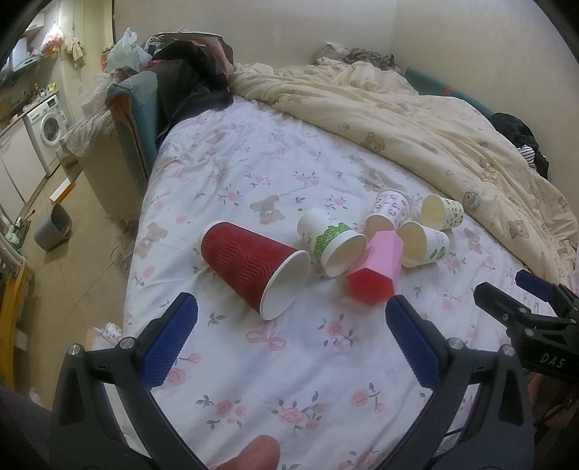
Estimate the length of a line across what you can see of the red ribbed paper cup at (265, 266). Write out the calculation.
Real size ≈ 13.5 cm
Edge pixels: (220, 222), (296, 296)
Apparent size = √((296 − 220)² + (296 − 222)²) = 106 px
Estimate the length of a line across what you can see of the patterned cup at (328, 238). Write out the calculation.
Real size ≈ 5.5 cm
Edge pixels: (317, 258), (339, 222)
Apparent size = √((339 − 317)² + (258 − 222)²) = 42 px
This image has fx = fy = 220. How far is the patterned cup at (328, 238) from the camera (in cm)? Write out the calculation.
Depth = focal length × real size / apparent size = 220 × 5.5 / 42 = 28.8 cm
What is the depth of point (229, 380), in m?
0.191
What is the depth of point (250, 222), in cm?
35.5
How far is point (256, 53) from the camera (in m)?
1.094
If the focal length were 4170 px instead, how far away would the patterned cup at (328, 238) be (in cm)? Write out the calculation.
Depth = focal length × real size / apparent size = 4170 × 5.5 / 42 = 546.1 cm
